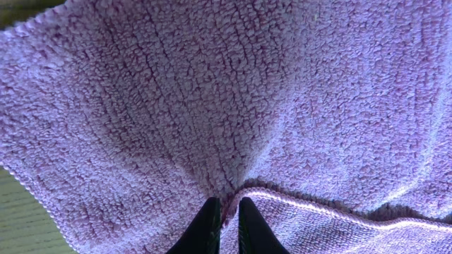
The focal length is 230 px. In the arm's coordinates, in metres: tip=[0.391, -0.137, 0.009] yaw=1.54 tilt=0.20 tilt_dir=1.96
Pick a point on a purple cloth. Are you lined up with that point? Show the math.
Purple cloth: pixel (181, 101)
Going straight down, the gripper lands at: (221, 192)
Error right in the picture: about -0.015 m
Error up in the picture: about 0.043 m
Picture right, in the arm's axes = (cos(yaw), sin(yaw)) = (cos(1.54), sin(1.54)) = (0.031, 1.000)
Picture up, in the arm's axes = (-sin(yaw), cos(yaw)) = (-1.000, 0.031)
Move = error right * picture right + error up * picture up = -0.015 * (0.031, 1.000) + 0.043 * (-1.000, 0.031) = (-0.043, -0.014) m
Target = tip + move = (0.391, -0.137) + (-0.043, -0.014) = (0.348, -0.151) m
Length of the move = sqrt((-0.043)^2 + (-0.014)^2) = 0.045 m
Lined up (within 0.02 m)? 0.045 >= 0.02, so no
